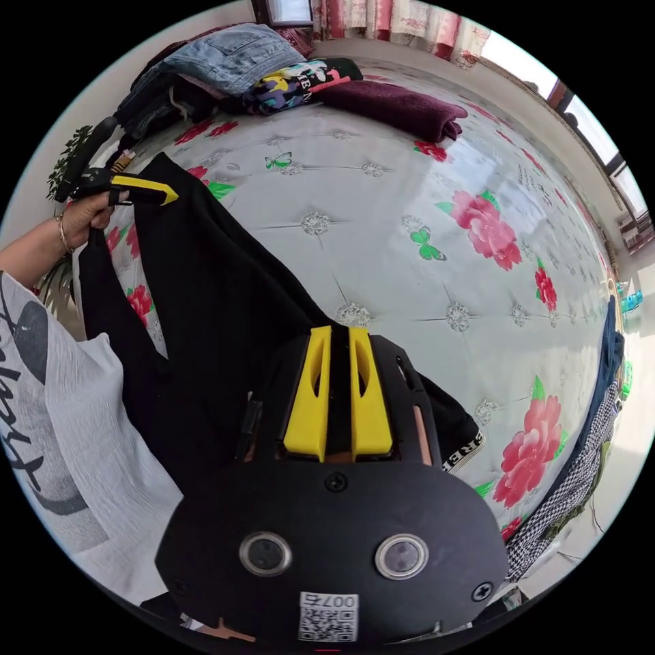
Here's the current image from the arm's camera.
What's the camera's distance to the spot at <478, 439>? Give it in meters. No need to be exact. 0.17
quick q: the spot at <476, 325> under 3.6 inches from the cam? no
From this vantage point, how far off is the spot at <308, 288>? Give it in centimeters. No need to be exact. 20
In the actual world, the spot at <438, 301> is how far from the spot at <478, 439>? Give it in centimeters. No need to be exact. 18
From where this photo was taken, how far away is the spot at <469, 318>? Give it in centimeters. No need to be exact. 20
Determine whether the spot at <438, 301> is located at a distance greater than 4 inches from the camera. yes
